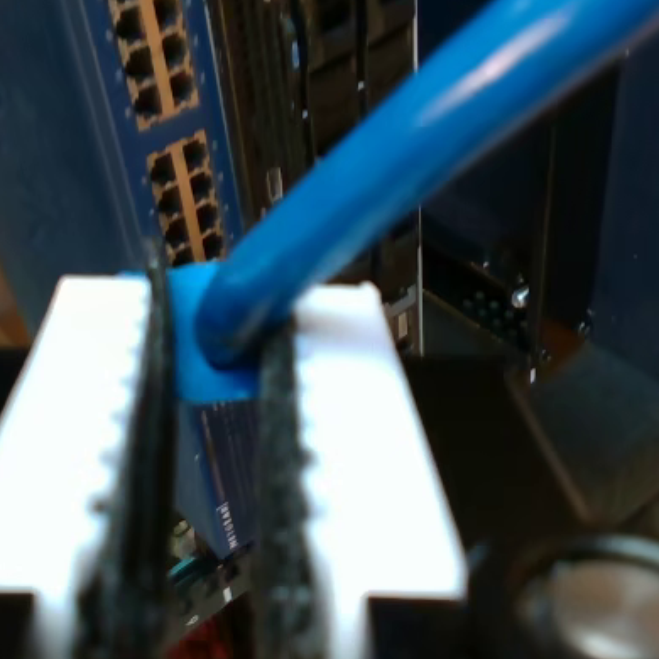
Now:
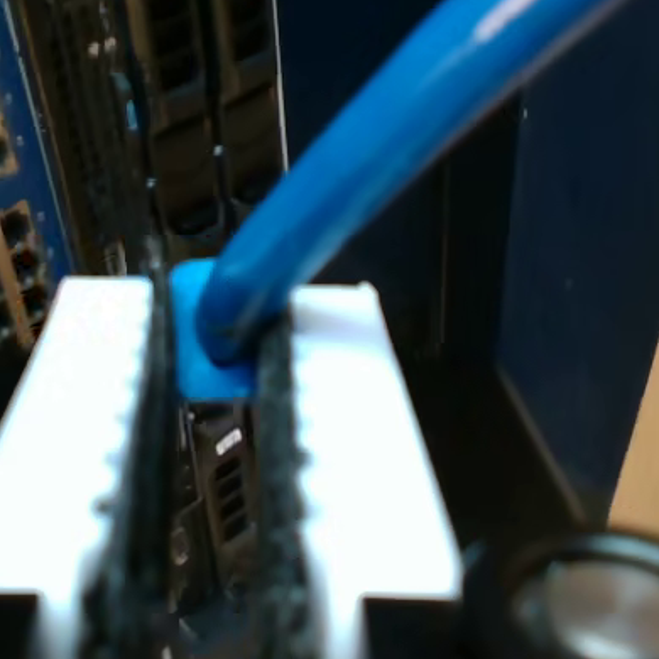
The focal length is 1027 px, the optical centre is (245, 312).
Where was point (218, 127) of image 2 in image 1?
[362, 65]
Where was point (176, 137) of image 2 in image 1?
[329, 73]
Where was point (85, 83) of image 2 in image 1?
[259, 26]
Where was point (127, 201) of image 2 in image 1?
[285, 131]
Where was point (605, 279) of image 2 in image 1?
out of view
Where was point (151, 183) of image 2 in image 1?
[305, 115]
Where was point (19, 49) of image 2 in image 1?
out of view
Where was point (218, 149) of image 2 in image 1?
[361, 85]
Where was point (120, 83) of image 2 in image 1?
[287, 26]
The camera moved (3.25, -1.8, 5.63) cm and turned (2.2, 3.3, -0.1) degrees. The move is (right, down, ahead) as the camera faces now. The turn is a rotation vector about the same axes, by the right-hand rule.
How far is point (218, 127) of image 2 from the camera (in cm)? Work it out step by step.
In image 1: (362, 65)
Lens distortion: small
With the camera's turn undone = (362, 65) rotated by (-2.2, -3.3, 0.1) degrees = (302, 108)
Shift in x = 302 - 218 = 84 px
Pixels from centre = 302 - 245 = 57 px
Depth = (focal length × move right - pixels from centre × move ahead) / shift = (1027 × 3.25 - 57 × 5.63) / 84 = (3337.75 - 320.91) / 84 = 3016.84 / 84 = 35.9 cm
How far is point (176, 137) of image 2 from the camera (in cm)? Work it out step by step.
In image 1: (329, 73)
Lens distortion: small
With the camera's turn undone = (329, 73) rotated by (-2.2, -3.3, 0.1) degrees = (270, 115)
Shift in x = 270 - 176 = 94 px
Pixels from centre = 270 - 245 = 25 px
Depth = (focal length × move right - pixels from centre × move ahead) / shift = (1027 × 3.25 - 25 × 5.63) / 94 = (3337.75 - 140.75) / 94 = 3197 / 94 = 34.0 cm
